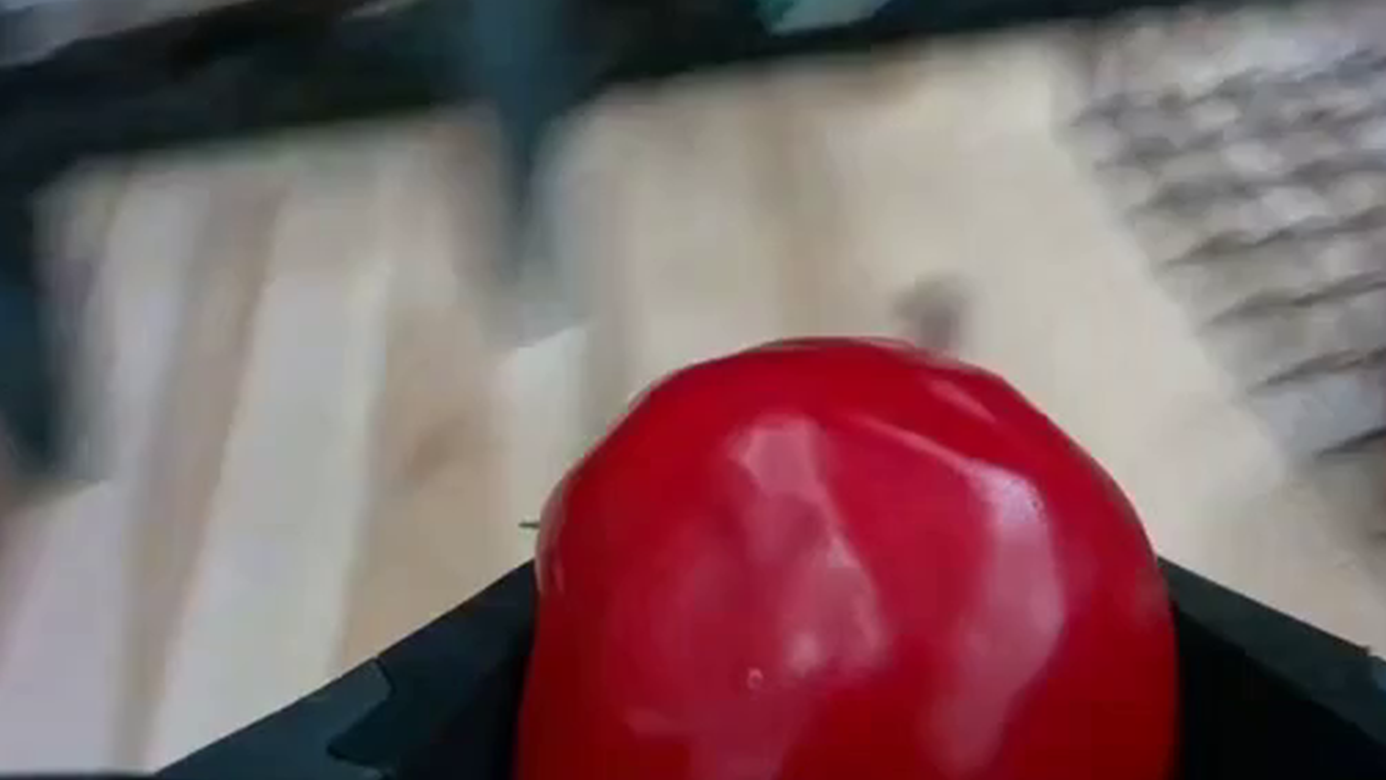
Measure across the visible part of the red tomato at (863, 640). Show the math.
Physical span ≈ 5.4 cm
Endpoints: (538, 640), (1172, 640)
Span in the image = 1172 − 538 = 634 px
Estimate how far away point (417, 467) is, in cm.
26.7
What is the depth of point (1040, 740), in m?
0.07
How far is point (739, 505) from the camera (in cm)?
7.0
